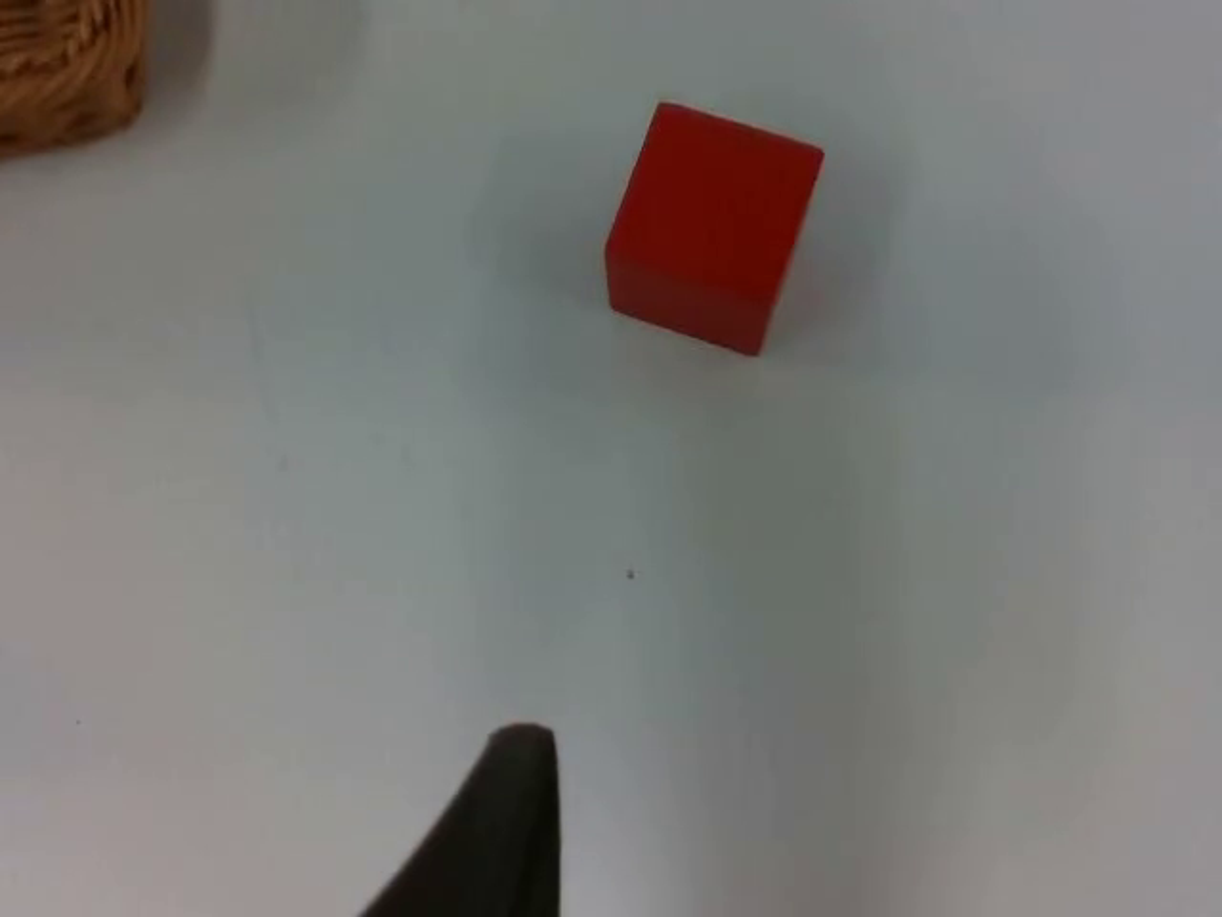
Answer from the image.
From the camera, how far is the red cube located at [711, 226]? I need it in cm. Close to 32.2 centimetres.
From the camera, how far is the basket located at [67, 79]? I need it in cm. Close to 31.9 centimetres.
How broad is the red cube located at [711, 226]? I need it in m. Probably around 0.050 metres.
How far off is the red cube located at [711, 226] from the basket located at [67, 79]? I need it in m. About 0.179 metres.
